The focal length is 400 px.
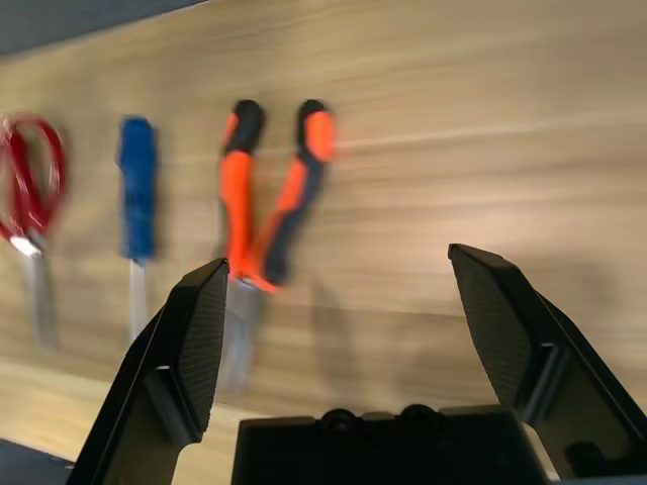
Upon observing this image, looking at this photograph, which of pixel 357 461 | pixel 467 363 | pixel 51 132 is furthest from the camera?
pixel 51 132

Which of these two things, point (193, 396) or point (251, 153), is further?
point (251, 153)

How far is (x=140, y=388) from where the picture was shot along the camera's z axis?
7.5 centimetres

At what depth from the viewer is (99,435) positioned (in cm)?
6.7

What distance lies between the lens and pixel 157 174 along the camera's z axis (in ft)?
0.789

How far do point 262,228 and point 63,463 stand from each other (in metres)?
0.210

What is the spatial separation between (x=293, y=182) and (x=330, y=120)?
0.034 metres

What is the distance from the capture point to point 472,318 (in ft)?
0.374

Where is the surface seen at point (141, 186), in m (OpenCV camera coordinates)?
(-0.107, -0.034, 0.238)

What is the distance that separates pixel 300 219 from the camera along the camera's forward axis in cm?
19.7

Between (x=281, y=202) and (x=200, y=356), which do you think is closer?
(x=200, y=356)

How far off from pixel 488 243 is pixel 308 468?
0.128 meters

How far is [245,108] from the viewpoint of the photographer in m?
0.202

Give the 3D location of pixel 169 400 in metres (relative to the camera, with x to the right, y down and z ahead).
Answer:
(-0.031, 0.033, 0.082)

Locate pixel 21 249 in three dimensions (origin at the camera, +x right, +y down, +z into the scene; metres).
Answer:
(-0.219, 0.005, 0.290)

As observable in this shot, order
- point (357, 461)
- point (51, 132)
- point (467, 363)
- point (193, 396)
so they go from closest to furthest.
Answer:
point (357, 461) < point (193, 396) < point (467, 363) < point (51, 132)

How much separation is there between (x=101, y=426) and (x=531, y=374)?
0.274 feet

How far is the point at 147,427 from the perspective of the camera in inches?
3.01

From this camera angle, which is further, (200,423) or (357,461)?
(200,423)

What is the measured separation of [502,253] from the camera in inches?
6.30

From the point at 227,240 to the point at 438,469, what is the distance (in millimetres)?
168

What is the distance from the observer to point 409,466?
6.1cm
